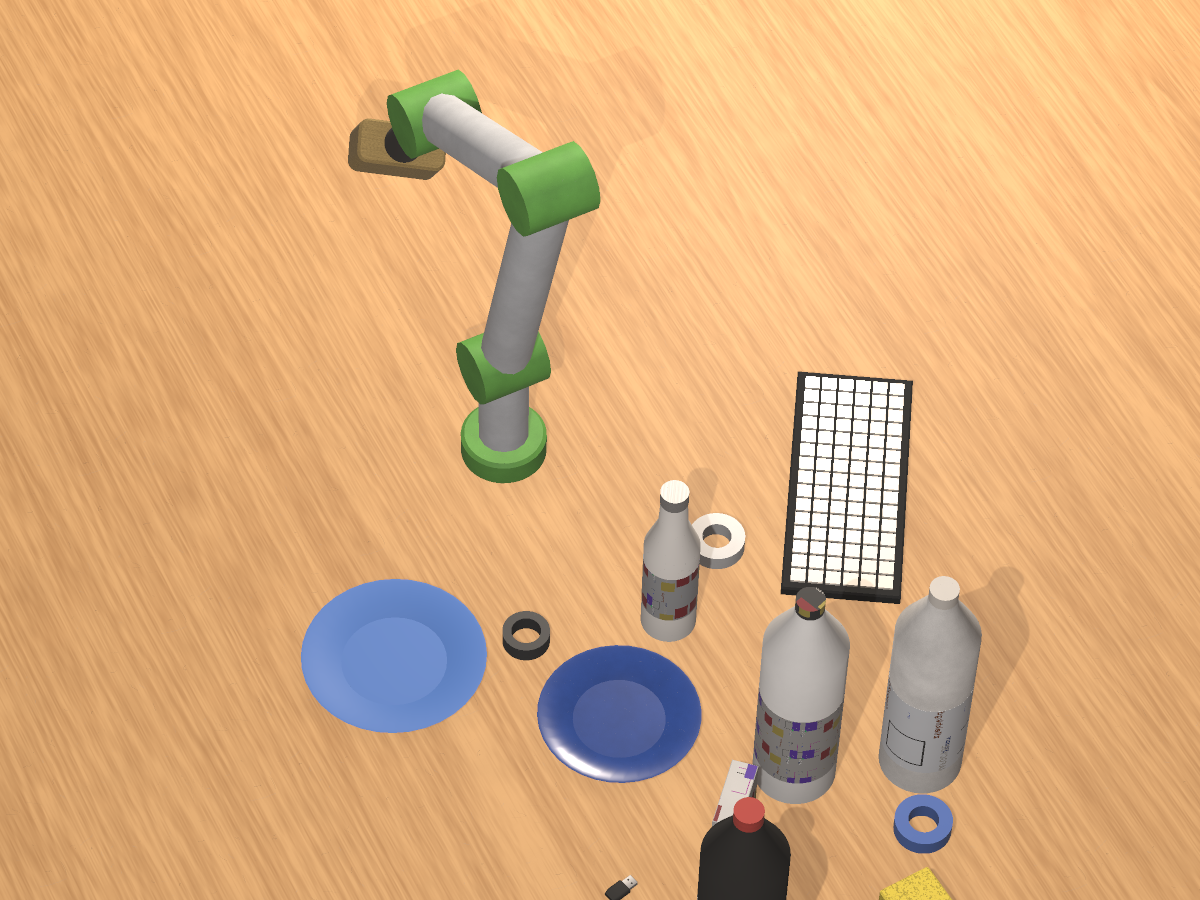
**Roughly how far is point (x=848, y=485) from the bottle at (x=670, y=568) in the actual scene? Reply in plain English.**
Approximately 1.0 feet.

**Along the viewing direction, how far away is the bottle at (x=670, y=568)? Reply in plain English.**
Looks like 14.1 feet.

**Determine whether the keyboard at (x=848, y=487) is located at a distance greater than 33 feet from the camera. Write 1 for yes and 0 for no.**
0

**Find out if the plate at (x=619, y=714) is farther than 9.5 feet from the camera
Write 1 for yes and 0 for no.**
1

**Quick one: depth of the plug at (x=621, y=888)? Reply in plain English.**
Roughly 13.8 feet.

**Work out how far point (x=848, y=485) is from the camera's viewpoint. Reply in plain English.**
14.8 feet from the camera.

